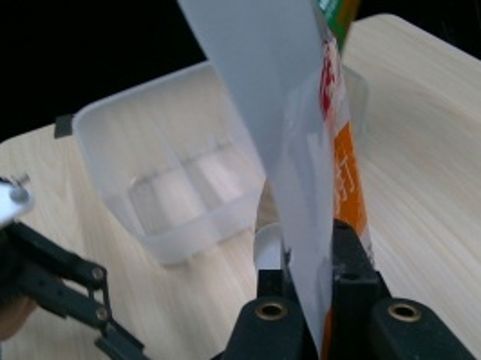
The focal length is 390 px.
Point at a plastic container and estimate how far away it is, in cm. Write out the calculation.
Pixel: (161, 136)
Edges: (135, 88), (212, 243)
Size in pixels = √((212 − 135)² + (243 − 88)²) = 173 px
Actual size ≈ 16.3 cm
Depth = focal length × actual size ÷ size in pixels = 390 × 16.3 ÷ 173 = 36.7 cm
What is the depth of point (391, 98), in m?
0.475
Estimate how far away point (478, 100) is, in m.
0.458
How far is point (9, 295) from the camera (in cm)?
20.1
